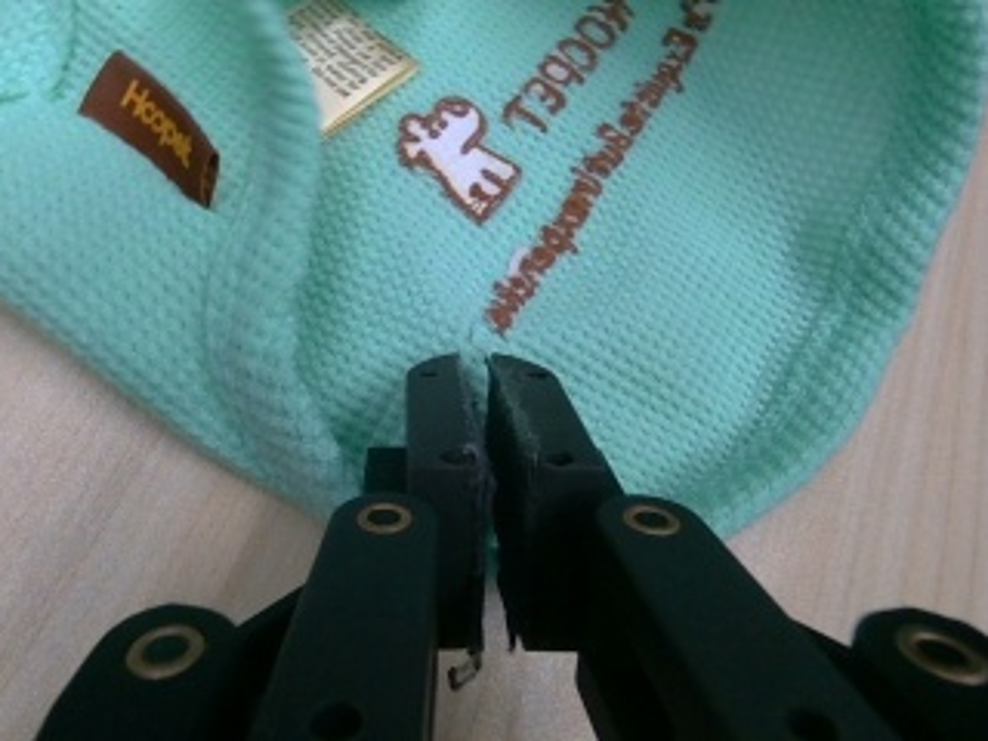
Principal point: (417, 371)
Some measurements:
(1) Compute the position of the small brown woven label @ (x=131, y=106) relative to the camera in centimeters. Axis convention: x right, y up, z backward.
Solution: (-4.3, 4.0, -10.1)
